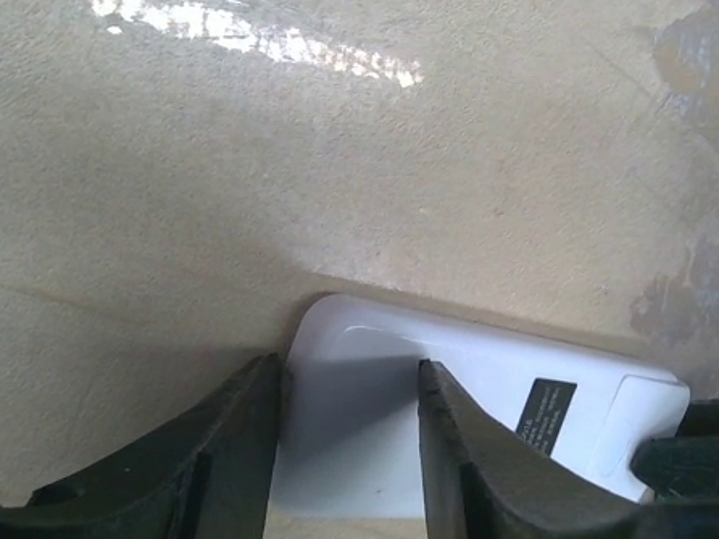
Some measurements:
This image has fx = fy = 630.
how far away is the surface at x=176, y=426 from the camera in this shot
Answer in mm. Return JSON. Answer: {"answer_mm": 101}
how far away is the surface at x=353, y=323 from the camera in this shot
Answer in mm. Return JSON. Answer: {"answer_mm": 142}
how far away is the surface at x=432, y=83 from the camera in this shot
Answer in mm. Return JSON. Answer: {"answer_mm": 152}
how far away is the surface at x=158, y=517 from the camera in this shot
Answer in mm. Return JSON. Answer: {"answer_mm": 69}
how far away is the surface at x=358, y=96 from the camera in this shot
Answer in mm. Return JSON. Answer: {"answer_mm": 145}
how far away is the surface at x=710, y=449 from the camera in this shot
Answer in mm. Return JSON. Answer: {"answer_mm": 179}
